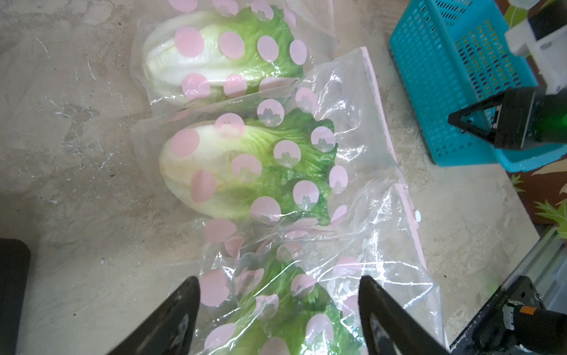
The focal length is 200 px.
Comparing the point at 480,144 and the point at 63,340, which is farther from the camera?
the point at 480,144

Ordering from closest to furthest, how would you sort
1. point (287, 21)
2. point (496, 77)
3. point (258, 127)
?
point (258, 127) < point (287, 21) < point (496, 77)

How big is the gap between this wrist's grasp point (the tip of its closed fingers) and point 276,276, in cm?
10.6

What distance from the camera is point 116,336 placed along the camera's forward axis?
0.618 ft

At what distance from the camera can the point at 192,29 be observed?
190 mm

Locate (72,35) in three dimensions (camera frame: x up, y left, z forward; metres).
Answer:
(0.160, 0.256, 0.241)

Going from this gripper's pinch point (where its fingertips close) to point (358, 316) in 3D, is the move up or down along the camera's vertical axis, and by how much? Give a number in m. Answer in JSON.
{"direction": "down", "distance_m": 0.079}

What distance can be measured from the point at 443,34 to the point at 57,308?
59.5cm

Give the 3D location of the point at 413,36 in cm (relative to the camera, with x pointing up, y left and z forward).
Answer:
(24.5, -24.7, 37.3)

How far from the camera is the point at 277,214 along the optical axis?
16.6 centimetres

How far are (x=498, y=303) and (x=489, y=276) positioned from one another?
4.2cm

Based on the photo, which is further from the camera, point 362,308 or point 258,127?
point 258,127

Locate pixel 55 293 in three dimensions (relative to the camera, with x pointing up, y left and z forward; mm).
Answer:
(-102, 209, 182)

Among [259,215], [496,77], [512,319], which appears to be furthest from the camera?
[496,77]

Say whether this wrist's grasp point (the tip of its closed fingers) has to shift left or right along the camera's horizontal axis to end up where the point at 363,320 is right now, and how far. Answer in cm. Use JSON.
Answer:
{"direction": "right", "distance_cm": 3.7}

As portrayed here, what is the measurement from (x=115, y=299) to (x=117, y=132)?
0.549 feet

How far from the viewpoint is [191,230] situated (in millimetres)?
231

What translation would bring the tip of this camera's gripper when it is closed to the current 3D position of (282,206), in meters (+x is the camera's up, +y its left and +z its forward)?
(0.026, 0.000, 0.074)

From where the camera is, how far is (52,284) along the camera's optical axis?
0.183m

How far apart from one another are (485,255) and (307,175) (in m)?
0.443

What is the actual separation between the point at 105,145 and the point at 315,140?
0.769 ft

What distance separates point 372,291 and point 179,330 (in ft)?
0.261

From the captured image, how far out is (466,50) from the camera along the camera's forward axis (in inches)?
18.57

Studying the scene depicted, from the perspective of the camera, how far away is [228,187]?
0.543 ft

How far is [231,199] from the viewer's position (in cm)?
16.6

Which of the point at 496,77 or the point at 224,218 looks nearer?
the point at 224,218

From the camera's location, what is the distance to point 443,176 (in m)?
0.398
